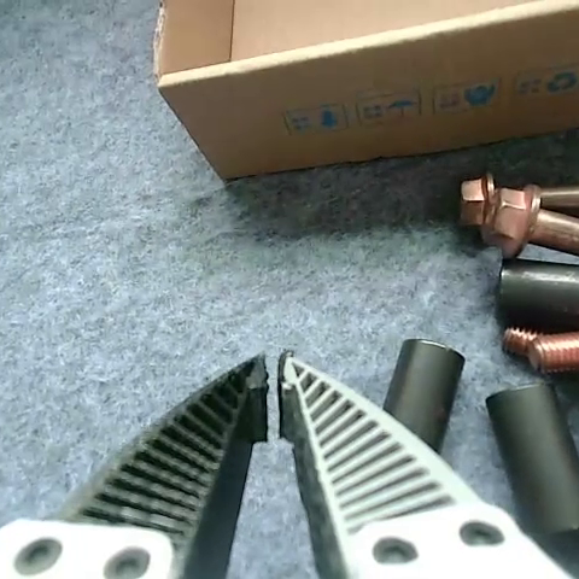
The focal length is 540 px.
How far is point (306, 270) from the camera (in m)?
0.181
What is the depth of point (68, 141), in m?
0.230
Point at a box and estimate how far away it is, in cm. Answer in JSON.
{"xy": [392, 83], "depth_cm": 15.3}
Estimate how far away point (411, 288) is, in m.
0.169
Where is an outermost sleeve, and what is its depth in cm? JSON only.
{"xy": [425, 387], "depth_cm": 14.2}
